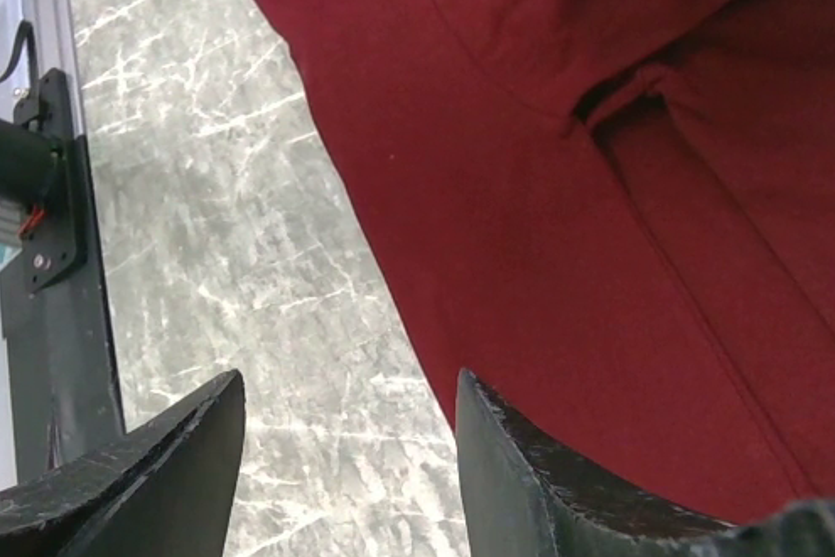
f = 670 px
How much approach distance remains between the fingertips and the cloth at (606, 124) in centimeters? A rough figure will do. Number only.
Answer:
17
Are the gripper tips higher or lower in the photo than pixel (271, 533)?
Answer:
higher
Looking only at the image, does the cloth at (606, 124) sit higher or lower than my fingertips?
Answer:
higher
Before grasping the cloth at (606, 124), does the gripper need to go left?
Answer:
no
